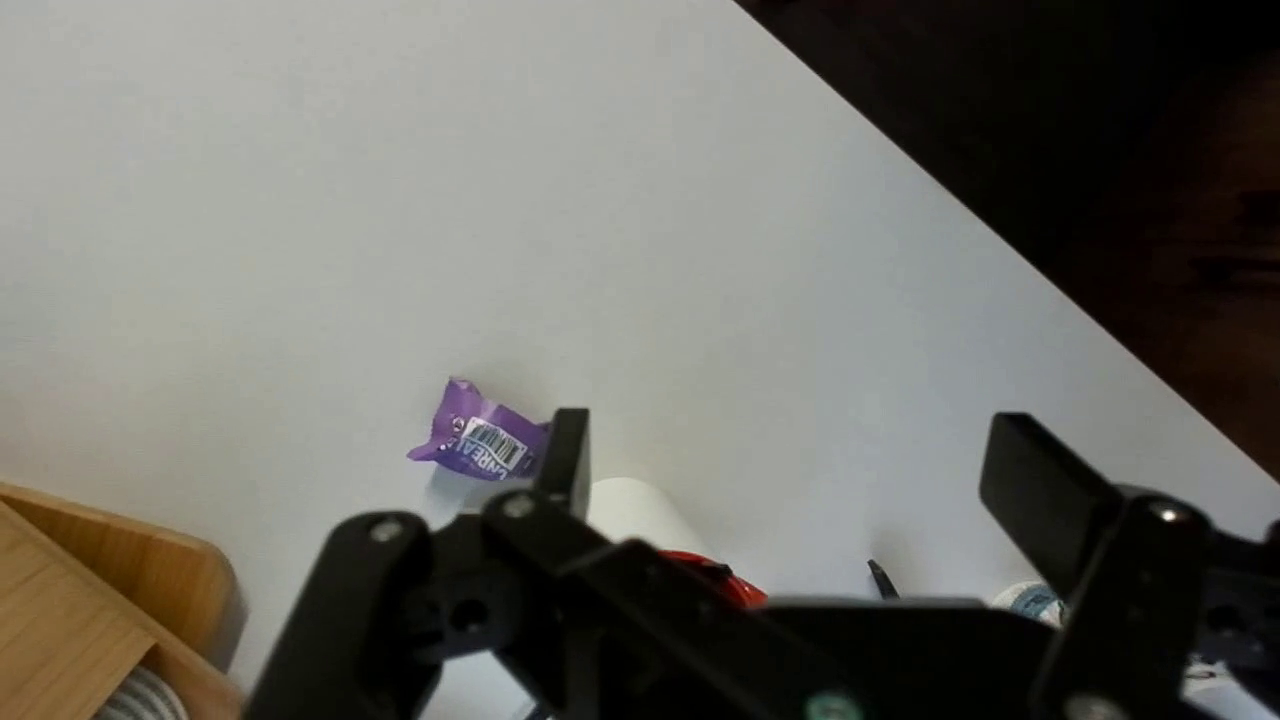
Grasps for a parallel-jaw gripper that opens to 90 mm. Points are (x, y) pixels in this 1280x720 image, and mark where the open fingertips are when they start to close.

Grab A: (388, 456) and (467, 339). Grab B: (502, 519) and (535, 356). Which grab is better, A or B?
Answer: B

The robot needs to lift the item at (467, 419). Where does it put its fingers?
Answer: [[452, 488], [501, 373]]

